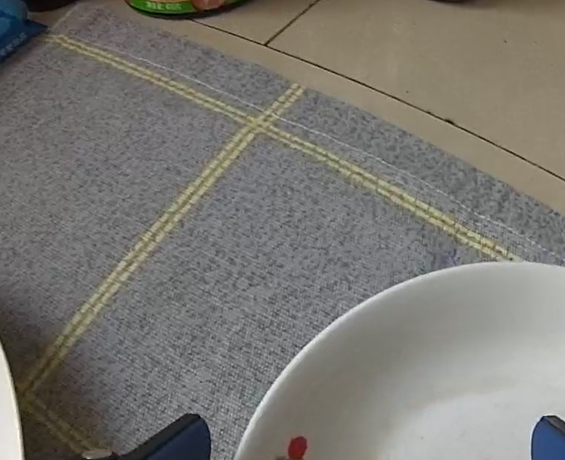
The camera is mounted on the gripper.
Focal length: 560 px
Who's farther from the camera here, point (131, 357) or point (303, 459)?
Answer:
point (131, 357)
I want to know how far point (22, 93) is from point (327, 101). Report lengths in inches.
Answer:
6.3 inches
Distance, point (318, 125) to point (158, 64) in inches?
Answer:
3.6 inches
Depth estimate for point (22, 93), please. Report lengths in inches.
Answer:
10.6 inches
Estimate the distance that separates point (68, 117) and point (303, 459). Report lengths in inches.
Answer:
7.7 inches
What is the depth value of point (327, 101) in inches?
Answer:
9.9 inches
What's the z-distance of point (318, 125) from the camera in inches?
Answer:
9.6 inches
